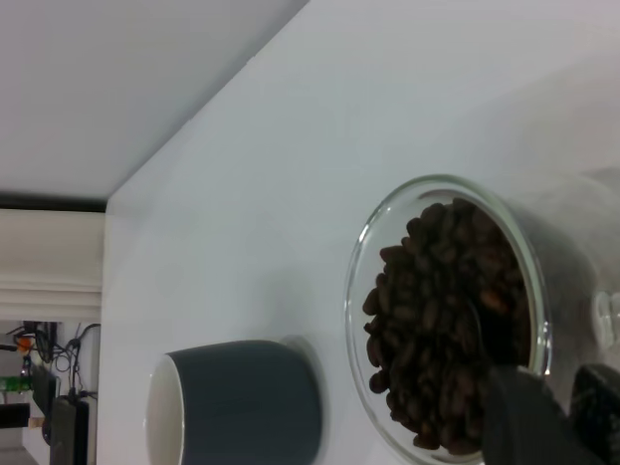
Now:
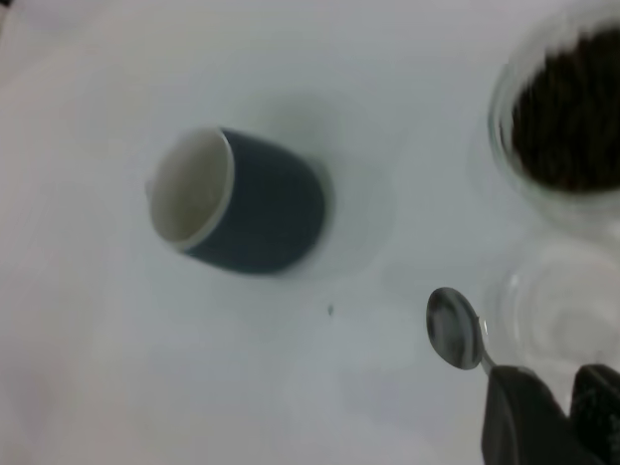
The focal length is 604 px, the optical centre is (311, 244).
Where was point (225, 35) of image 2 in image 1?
[229, 222]
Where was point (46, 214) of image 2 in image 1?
[145, 410]
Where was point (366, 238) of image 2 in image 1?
[359, 440]
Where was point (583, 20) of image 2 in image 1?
[496, 164]
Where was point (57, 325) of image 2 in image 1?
out of view
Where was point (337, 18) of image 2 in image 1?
[300, 193]
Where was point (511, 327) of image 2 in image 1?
out of view
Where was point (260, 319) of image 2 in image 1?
out of view
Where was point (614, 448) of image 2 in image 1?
on the gripper
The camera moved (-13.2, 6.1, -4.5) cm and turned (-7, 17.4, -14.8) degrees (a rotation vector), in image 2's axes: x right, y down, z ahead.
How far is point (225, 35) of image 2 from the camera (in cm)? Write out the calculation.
Same point in image 1: (229, 222)
Lens distortion: small
Without the rotation = (229, 222) rotated by (7, -17.4, 14.8) degrees = (47, 94)
Disparity in x = 47 - 225 = -178 px
Pixels from centre = 47 - 311 = -264 px
Depth = (focal length * move right - pixels from centre * move ahead) / disparity = (604 * (-13.2) - (-264) * (-4.5)) / (-178) = (-7972.8 - 1188) / (-178) = -9160.8 / (-178) = 51.5 cm
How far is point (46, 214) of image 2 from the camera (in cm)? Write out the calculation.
Same point in image 1: (145, 410)
Lens distortion: small
Without the rotation = (145, 410) rotated by (7, -17.4, 14.8) degrees = (-104, 273)
Disparity in x = -104 - 46 = -150 px
Pixels from centre = -104 - 311 = -415 px
Depth = (focal length * move right - pixels from centre * move ahead) / disparity = (604 * (-13.2) - (-415) * (-4.5)) / (-150) = (-7972.8 - 1867.5) / (-150) = -9840.3 / (-150) = 65.6 cm
